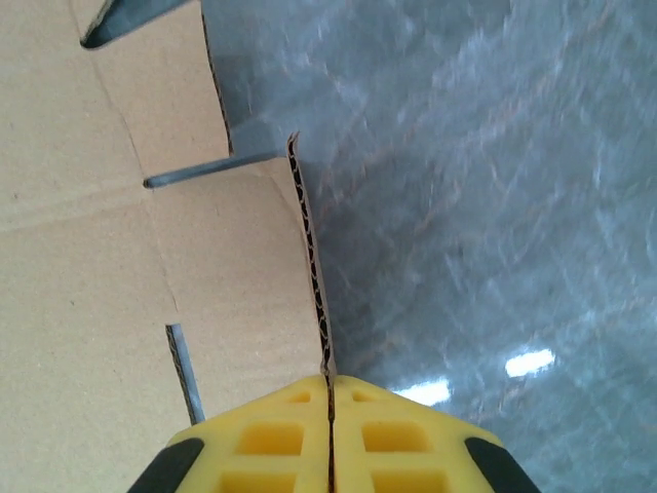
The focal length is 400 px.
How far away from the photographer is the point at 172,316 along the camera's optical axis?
0.15 m

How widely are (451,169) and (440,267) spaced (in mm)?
32

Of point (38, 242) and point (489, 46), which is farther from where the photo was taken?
point (38, 242)

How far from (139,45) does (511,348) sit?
16.2cm

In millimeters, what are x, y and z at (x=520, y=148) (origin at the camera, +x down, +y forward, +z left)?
(-29, 124, -59)

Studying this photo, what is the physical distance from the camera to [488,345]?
134 millimetres

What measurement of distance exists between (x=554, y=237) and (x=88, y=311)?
0.17m

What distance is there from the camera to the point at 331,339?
14.1cm

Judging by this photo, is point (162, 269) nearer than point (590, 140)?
No

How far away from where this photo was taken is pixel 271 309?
0.471 feet

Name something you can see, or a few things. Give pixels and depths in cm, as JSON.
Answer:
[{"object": "paper box", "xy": [93, 289], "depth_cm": 15.3}]

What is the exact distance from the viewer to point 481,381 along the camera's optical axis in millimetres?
135

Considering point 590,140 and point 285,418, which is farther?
point 590,140

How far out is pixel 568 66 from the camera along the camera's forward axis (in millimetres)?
119

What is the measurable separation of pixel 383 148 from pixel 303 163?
2.7cm

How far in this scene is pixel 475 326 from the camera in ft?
0.44

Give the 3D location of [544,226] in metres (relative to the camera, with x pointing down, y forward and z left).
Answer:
(-0.005, 0.126, -0.067)

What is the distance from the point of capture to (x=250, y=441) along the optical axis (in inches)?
2.78
